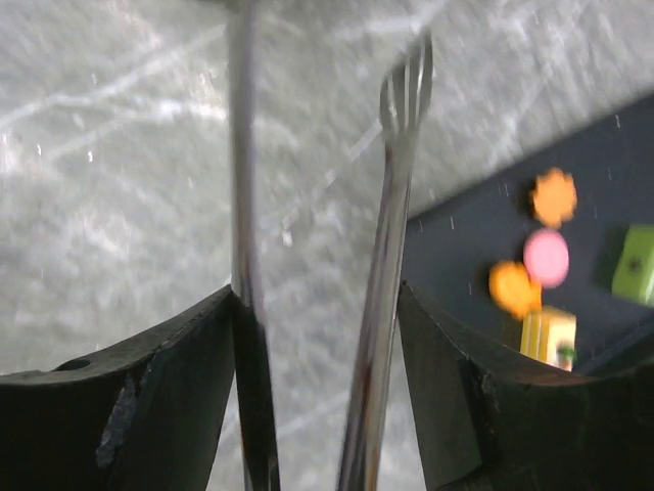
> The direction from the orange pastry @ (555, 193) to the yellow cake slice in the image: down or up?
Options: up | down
down
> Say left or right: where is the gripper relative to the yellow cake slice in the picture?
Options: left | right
left
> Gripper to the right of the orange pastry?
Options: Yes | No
No
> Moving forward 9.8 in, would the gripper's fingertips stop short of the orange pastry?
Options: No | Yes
No
